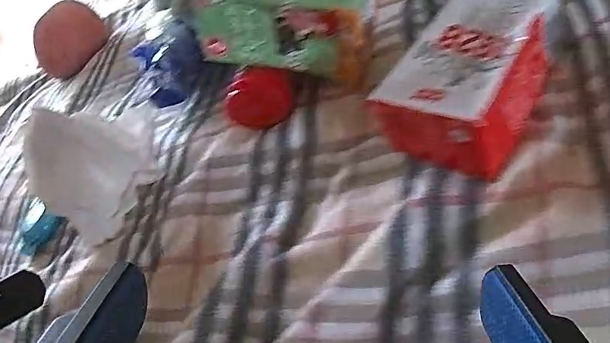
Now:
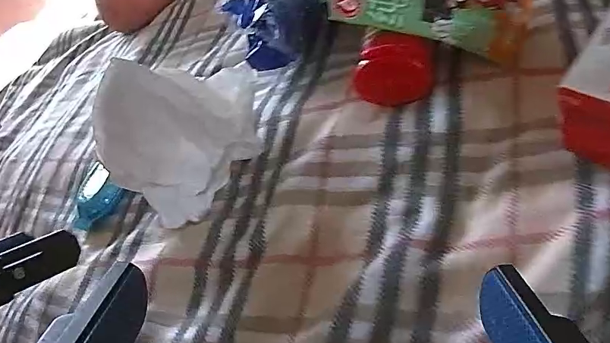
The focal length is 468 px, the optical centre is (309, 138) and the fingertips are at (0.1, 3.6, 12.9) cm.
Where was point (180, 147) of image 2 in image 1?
[95, 178]
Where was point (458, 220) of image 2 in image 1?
[308, 218]
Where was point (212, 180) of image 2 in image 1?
[122, 204]
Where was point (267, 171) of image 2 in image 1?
[165, 192]
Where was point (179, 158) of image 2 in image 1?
[95, 188]
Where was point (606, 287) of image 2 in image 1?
[423, 265]
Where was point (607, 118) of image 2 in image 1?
[411, 121]
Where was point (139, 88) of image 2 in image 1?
[59, 132]
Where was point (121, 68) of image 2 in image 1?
[43, 117]
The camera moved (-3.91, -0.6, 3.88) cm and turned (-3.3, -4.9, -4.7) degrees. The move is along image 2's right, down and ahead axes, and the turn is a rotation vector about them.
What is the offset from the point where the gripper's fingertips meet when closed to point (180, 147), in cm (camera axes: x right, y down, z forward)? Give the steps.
In image 1: (95, 178)
Lens distortion: too large to triangulate
Depth by eye ≈ 20.8 cm
Right of the camera ≈ -5.9 cm
Down from the camera ≈ 0.4 cm
Offset = (right, down, depth) − fingertips = (-5.9, 0.4, 20.8) − (0.1, 3.6, 12.9) = (-6.0, -3.2, 7.9) cm
Would the fingertips close on that exact spot? no
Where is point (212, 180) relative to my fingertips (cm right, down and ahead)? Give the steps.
In image 1: (122, 204)
Lens distortion: too large to triangulate
Depth by eye ≈ 21.6 cm
Right of the camera = (x − centre x) × depth / focal length = (212 − 309) × 21.6 / 468 = -4.5 cm
Down from the camera = (y − centre y) × depth / focal length = (180 − 138) × 21.6 / 468 = 1.9 cm
Offset = (right, down, depth) − fingertips = (-4.5, 1.9, 21.6) − (0.1, 3.6, 12.9) = (-4.6, -1.7, 8.7) cm
Would the fingertips close on that exact spot? no
